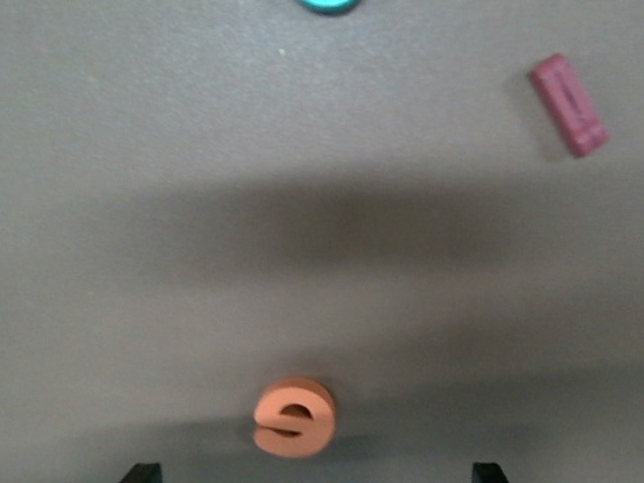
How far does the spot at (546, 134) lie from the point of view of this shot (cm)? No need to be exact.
15 centimetres
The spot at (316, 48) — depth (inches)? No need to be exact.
6 inches
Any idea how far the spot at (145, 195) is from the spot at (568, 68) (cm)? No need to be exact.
12 centimetres
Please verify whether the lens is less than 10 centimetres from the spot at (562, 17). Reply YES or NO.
NO
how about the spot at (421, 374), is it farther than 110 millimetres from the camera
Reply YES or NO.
YES
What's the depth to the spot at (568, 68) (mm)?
142 millimetres
